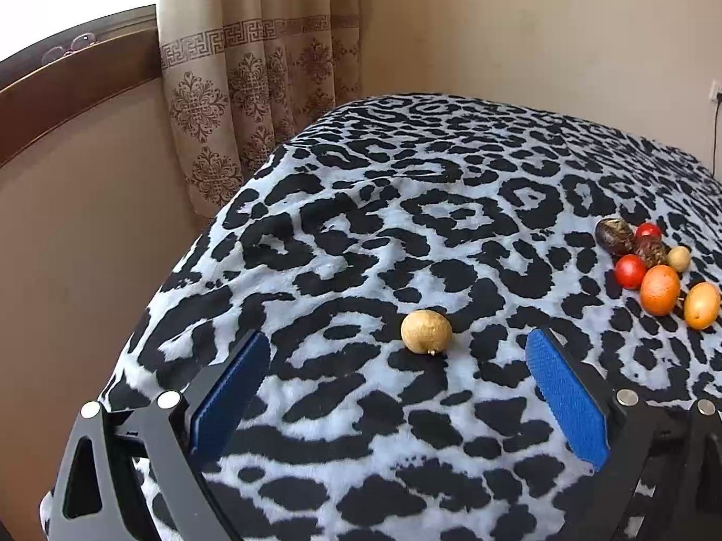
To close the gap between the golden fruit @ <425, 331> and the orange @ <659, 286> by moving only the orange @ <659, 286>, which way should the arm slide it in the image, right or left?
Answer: left
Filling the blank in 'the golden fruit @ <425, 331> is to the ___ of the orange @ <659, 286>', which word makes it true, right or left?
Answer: left
